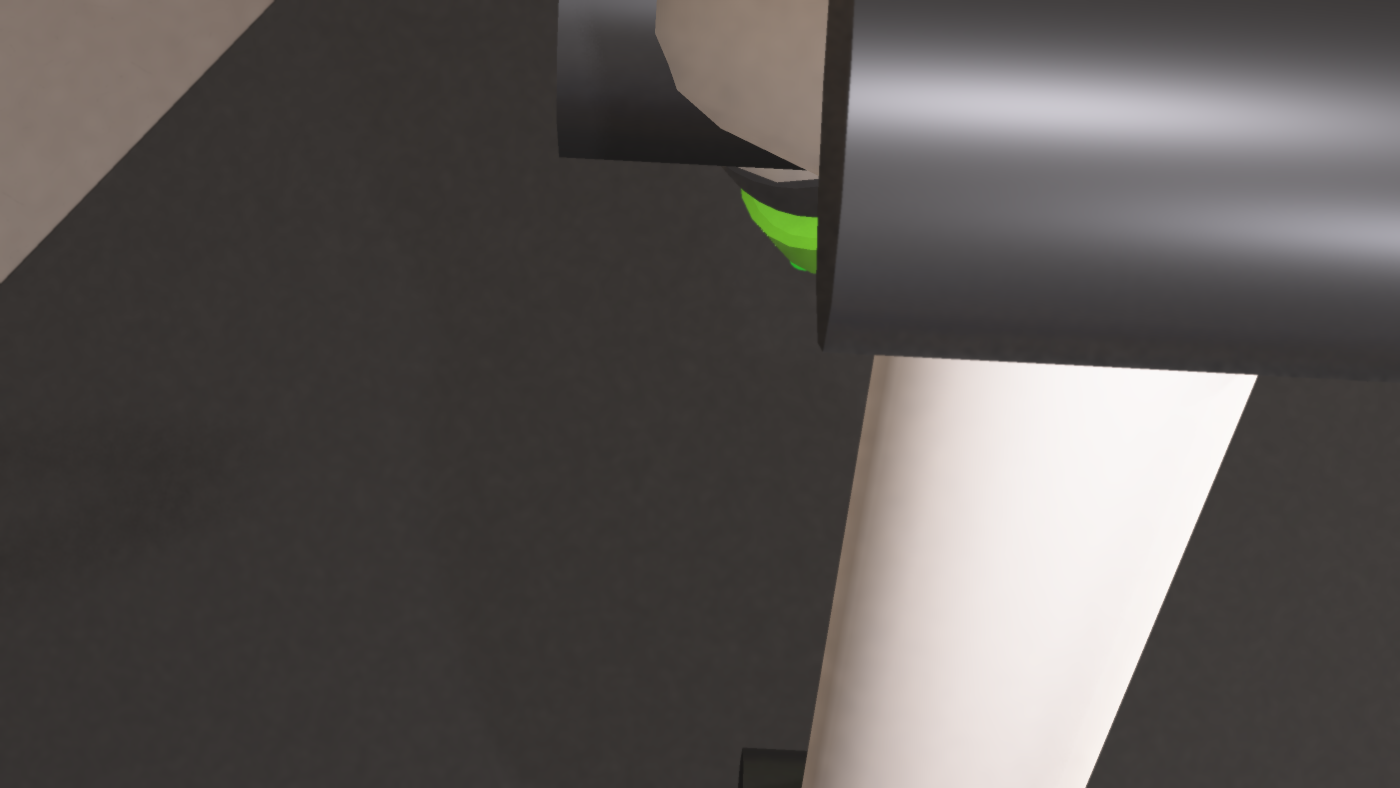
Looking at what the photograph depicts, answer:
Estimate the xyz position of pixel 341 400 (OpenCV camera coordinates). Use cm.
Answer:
(-14.9, 0.3, 110.1)

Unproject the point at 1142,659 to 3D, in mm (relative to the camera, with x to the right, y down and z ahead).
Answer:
(175, 105, 1046)

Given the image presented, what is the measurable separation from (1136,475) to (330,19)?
2.629ft

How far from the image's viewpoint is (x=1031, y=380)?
45.2cm

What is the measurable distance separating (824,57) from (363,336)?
2.122 ft

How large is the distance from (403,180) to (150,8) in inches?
49.07

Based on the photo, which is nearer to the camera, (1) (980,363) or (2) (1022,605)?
(1) (980,363)

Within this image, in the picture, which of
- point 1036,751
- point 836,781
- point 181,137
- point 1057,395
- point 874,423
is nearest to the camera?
point 1057,395

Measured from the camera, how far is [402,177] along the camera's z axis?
3.830 feet

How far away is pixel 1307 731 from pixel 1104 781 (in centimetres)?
8.5

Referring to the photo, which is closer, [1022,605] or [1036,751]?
[1022,605]

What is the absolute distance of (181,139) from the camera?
117.5 centimetres

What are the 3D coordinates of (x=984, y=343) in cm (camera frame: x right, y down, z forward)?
(4.5, -0.8, 42.1)

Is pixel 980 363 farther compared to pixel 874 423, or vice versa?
pixel 874 423

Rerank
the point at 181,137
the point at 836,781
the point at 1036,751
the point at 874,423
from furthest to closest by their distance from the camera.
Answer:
the point at 181,137
the point at 836,781
the point at 1036,751
the point at 874,423

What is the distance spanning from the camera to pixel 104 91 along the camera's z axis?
7.486ft

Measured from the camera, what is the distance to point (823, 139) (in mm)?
466

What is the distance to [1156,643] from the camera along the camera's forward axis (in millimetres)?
1050

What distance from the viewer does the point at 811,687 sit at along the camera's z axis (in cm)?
103.4

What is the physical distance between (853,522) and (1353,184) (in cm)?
19.4

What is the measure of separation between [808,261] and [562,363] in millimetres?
295

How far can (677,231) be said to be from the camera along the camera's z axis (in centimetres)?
115.6

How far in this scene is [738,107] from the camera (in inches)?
23.28
